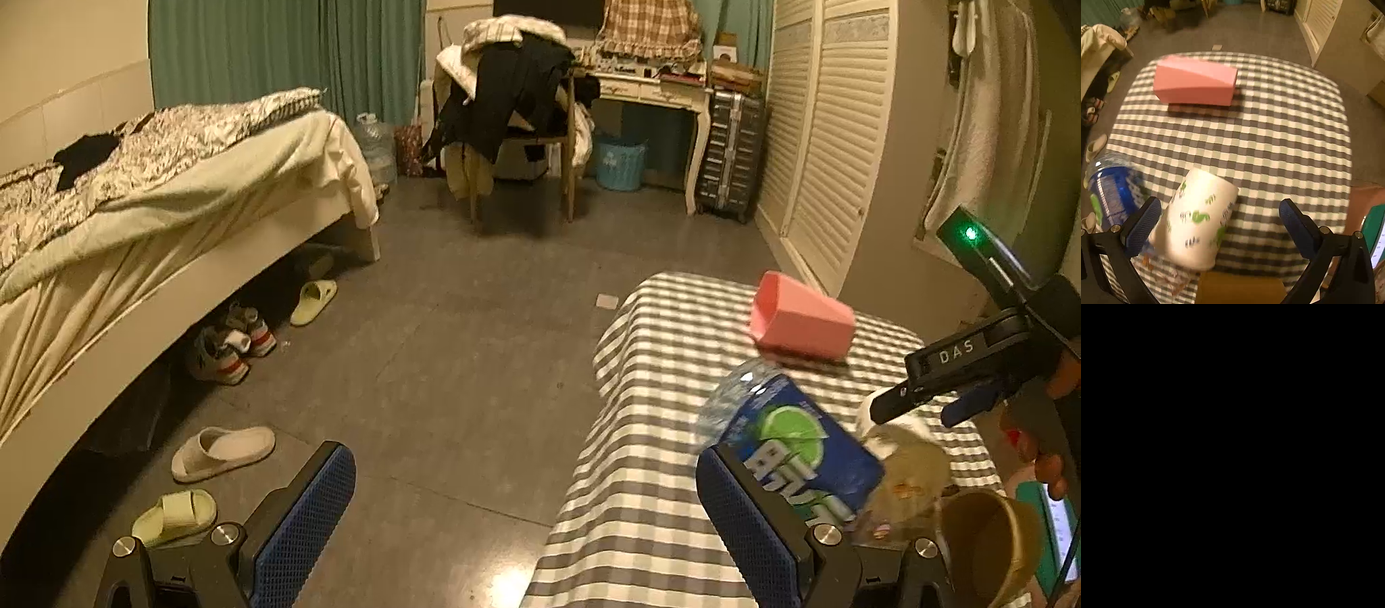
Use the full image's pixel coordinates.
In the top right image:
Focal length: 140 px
(1) Does the white leaf-print cup at (1197, 217) fall at a range of less than 61mm from the camera?
Solution: no
(2) Is the checked worktop at (1279, 121) nearer to the camera than the pink cup at (1195, 82), or the other way round?
Solution: the pink cup
(3) From the camera's viewpoint, is pixel (1190, 91) closer in than pixel (1238, 122)?
Solution: yes
(4) Depth reading at pixel (1209, 253)?
Solution: about 94mm
(5) camera to pixel (1218, 198) longer than camera to pixel (1326, 204)?
Solution: no
